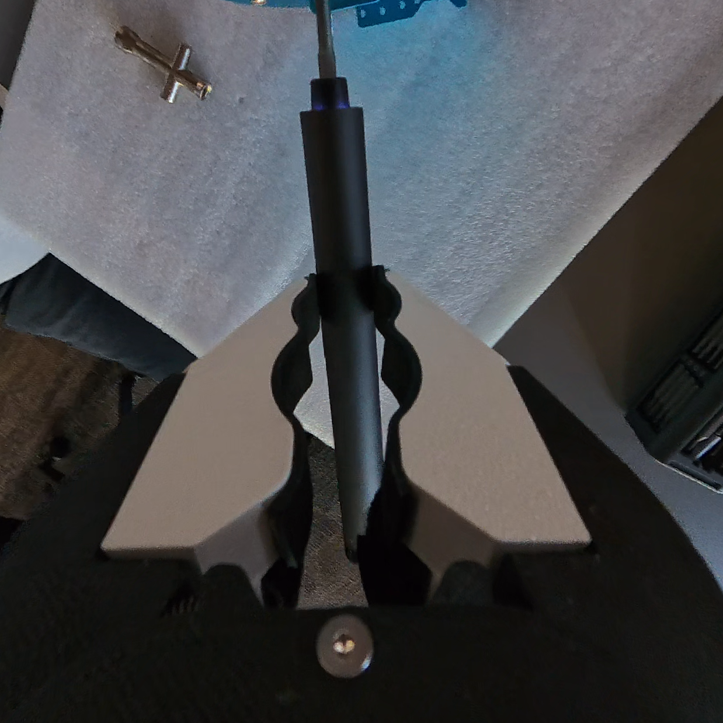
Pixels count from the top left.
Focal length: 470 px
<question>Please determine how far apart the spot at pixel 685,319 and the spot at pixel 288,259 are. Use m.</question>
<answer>0.198</answer>
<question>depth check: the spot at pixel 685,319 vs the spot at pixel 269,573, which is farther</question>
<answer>spot at pixel 269,573</answer>
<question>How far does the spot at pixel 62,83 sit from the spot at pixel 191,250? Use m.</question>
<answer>0.101</answer>
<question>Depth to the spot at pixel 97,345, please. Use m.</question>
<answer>0.465</answer>
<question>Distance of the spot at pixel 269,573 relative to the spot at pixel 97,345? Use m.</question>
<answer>0.279</answer>
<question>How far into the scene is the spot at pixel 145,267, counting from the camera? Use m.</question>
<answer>0.258</answer>
